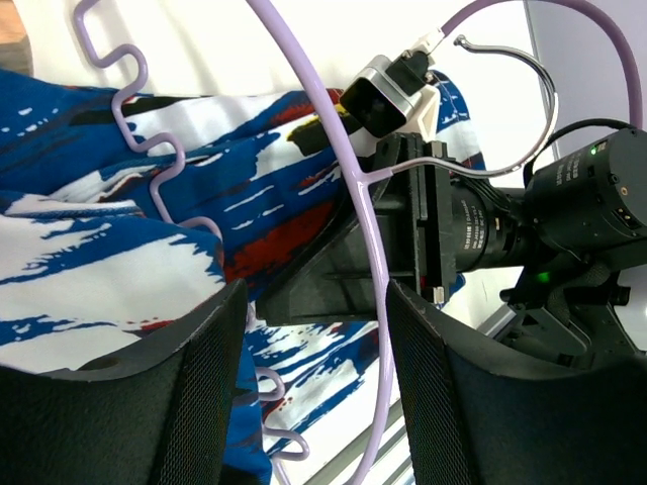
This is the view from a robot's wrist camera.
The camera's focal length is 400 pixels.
Distance from camera: which is greater, the spot at [90, 81] or the spot at [586, 52]? Answer in a sentence. Answer: Of the pair the spot at [90, 81] and the spot at [586, 52], the one farther out is the spot at [586, 52].
What distance is the spot at [560, 16] from the camera at? Answer in a sentence. Answer: Seen from the camera, the spot at [560, 16] lies at a depth of 529 millimeters.
What depth would a depth sensor at the camera report for the spot at [2, 243]? Answer in a sentence. Answer: From the look of it, the spot at [2, 243] is 135 millimeters from the camera.
